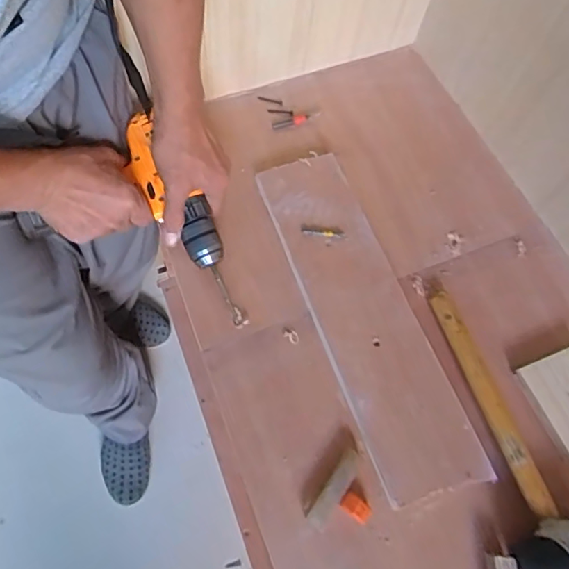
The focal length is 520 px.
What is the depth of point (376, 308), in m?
0.56
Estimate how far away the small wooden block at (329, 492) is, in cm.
48.5
